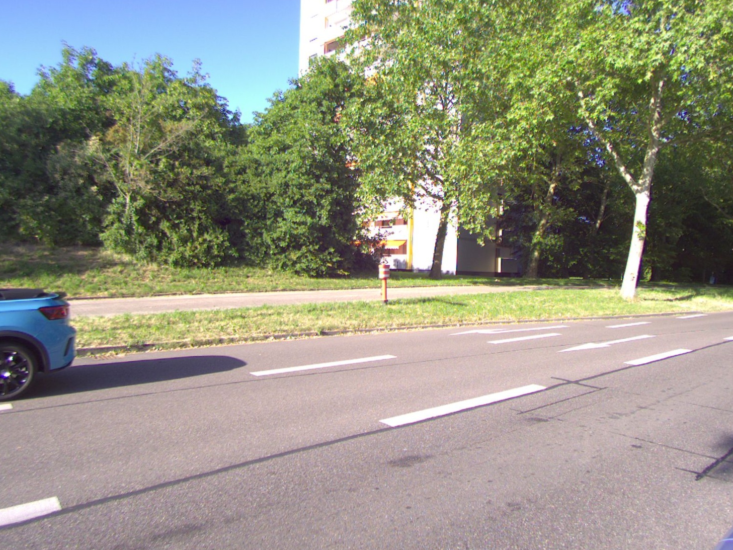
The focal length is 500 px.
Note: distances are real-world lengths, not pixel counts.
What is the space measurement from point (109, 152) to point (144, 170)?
2505 millimetres

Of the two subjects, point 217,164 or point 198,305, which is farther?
point 217,164

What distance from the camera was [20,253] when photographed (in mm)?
16966

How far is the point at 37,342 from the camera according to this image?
231 inches

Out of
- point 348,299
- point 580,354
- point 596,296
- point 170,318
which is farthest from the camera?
point 596,296

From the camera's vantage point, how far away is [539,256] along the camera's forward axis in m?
35.7

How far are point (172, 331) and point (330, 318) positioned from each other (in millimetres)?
3975

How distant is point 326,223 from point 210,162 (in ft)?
19.8

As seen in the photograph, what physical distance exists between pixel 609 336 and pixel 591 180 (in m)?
33.1

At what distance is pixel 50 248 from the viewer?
17.7 meters

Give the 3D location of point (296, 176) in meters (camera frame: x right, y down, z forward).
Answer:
(-3.13, -4.22, 22.20)

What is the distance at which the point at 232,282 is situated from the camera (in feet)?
61.6

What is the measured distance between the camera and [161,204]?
19485 millimetres

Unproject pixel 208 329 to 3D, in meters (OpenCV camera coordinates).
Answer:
(-3.37, 1.12, 10.55)

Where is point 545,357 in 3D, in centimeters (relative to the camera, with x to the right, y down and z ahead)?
(332, 147, 939)

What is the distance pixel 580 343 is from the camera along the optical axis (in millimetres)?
11068

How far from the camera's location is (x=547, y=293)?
2069 centimetres

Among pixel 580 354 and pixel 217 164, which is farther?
pixel 217 164

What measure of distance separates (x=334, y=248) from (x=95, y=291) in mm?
10608

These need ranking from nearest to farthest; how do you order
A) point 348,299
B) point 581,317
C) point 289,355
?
point 289,355 → point 348,299 → point 581,317

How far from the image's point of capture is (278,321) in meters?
11.7

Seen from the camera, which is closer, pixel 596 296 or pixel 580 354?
pixel 580 354

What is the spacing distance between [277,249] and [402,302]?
7.60 m
